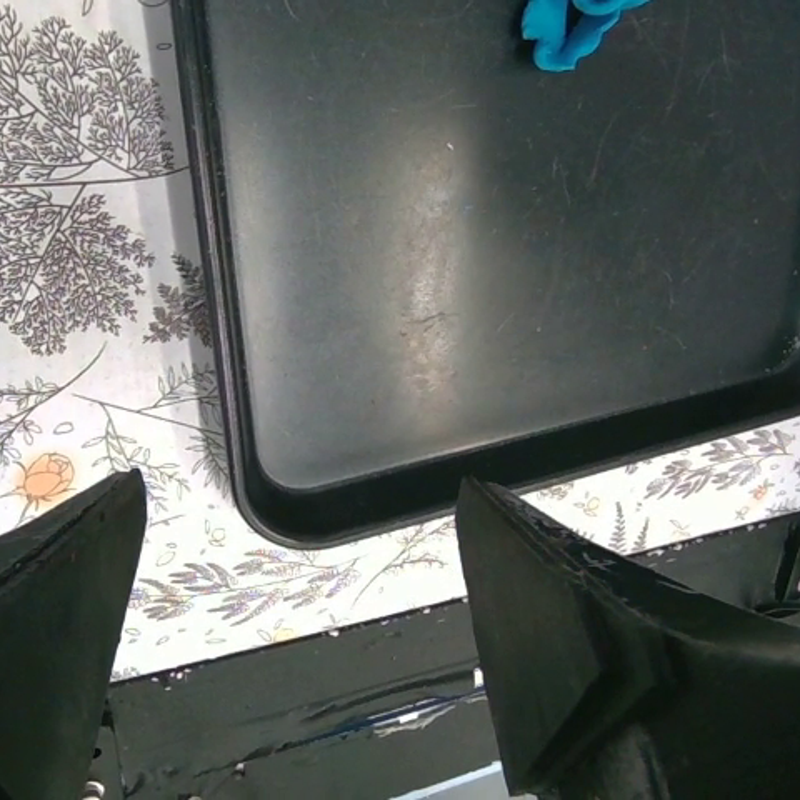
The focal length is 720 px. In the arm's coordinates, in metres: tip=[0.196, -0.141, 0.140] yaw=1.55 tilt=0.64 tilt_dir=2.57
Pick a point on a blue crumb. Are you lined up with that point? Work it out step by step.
Blue crumb: pixel (565, 42)
Going straight down, the gripper lands at: (170, 347)
Gap right in the image ≈ 0.155 m
Gap up in the image ≈ 0.109 m
Image right, in the arm's axes = (cos(yaw), sin(yaw)) = (cos(1.55), sin(1.55)) = (0.021, 1.000)
Image up, in the arm's axes = (-sin(yaw), cos(yaw)) = (-1.000, 0.021)
Move = gap right * image right + gap up * image up = 0.155 * (0.021, 1.000) + 0.109 * (-1.000, 0.021) = (-0.106, 0.157) m
New position = tip + move = (0.196, -0.141) + (-0.106, 0.157) = (0.090, 0.016) m
Distance to move = sqrt((-0.106)^2 + 0.157^2) = 0.189 m
Lined up (within 0.02 m)? 0.189 >= 0.02, so no
